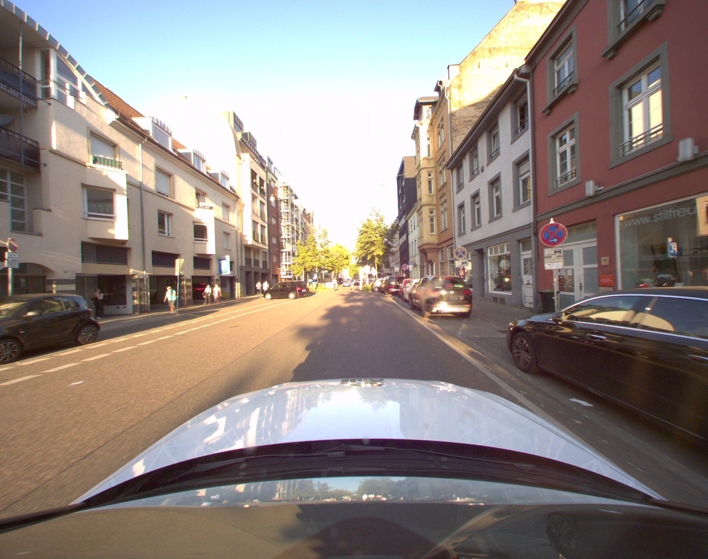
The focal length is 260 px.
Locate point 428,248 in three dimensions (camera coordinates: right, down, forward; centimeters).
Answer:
(642, -266, 2433)

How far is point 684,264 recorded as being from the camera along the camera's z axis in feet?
21.3

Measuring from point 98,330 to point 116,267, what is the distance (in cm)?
799

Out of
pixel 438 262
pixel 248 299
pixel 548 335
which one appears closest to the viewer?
pixel 548 335

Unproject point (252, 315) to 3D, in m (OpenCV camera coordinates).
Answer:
(-5.33, 1.86, 13.24)

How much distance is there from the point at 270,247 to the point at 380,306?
27184mm

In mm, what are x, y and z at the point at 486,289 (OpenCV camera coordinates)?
(7817, 714, 16196)

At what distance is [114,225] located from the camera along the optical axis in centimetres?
1331

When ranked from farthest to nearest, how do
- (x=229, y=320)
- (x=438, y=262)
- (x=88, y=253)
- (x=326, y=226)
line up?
1. (x=326, y=226)
2. (x=438, y=262)
3. (x=88, y=253)
4. (x=229, y=320)

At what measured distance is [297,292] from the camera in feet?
76.5

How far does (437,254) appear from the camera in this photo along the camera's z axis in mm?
24659

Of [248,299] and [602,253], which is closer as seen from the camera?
[602,253]

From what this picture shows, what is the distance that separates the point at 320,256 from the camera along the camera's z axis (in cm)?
4272

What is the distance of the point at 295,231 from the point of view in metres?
46.4

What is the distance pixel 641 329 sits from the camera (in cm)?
261

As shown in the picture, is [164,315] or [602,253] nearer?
[602,253]

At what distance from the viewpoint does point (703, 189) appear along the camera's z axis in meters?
5.30

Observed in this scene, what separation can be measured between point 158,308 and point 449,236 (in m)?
22.4

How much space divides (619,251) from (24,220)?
22296mm

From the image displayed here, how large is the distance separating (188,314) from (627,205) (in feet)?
63.3

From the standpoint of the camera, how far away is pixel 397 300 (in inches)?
741

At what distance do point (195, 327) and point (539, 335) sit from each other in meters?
11.1

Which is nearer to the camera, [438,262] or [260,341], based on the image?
[260,341]
